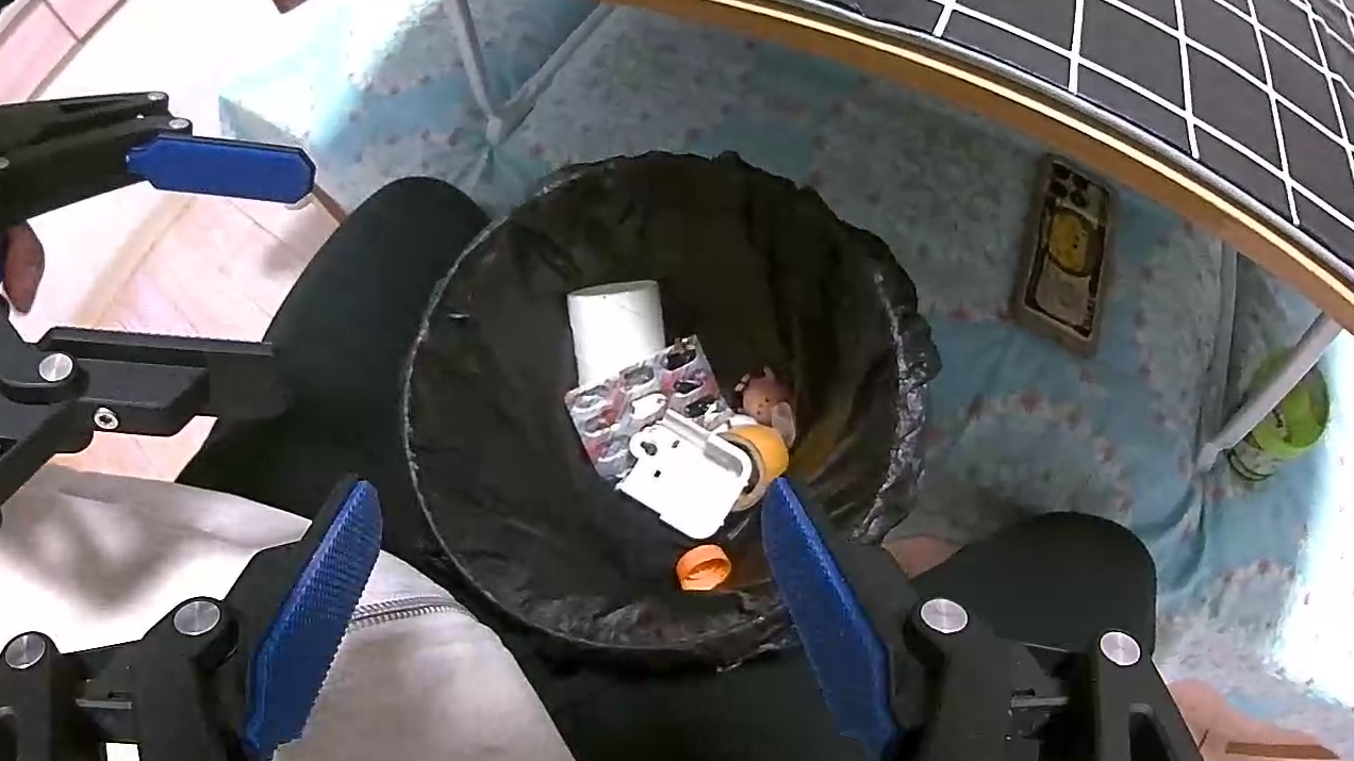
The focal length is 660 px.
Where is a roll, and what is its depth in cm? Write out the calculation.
Position in the image: (616, 325)
Opposite edges: (573, 339), (663, 325)
Span in the image = √((663 - 573)² + (339 - 325)²) = 91 px
Physical span ≈ 5.6 cm
Distance = focal length × physical span / span in the image = 660 × 5.6 / 91 = 40.6 cm
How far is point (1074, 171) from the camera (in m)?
0.412
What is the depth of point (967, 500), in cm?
36.1
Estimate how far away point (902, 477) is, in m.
0.233
